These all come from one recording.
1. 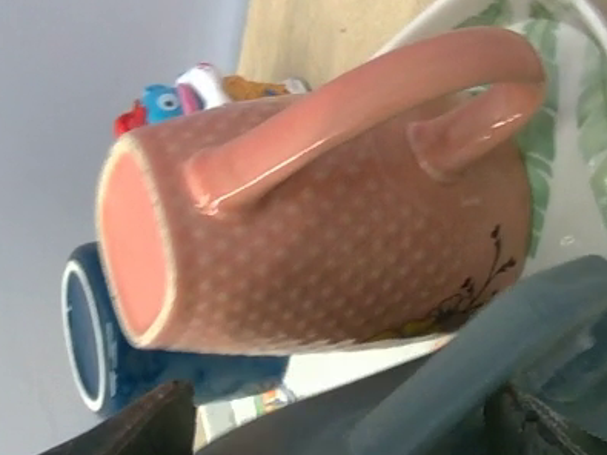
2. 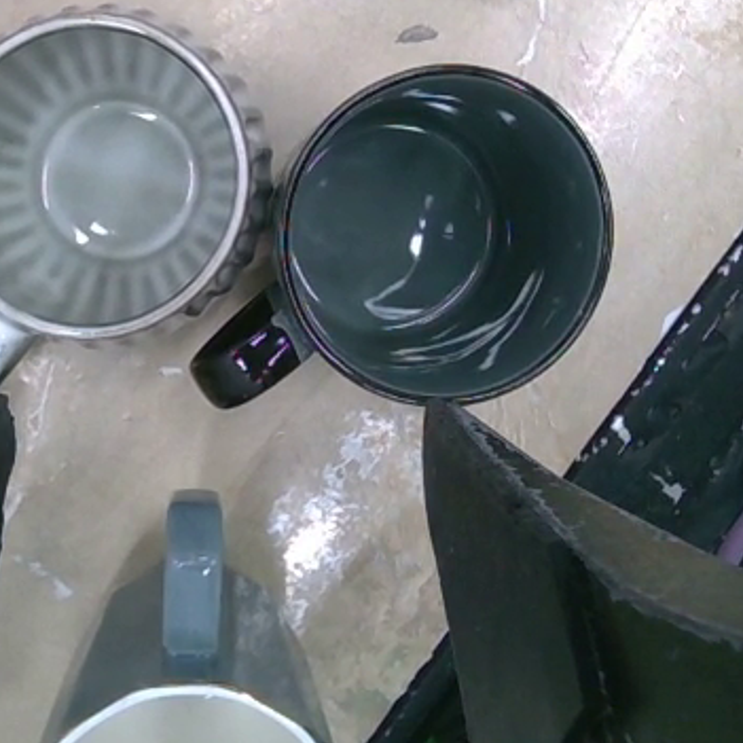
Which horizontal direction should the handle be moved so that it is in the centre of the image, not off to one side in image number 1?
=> left
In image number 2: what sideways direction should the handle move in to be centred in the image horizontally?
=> right
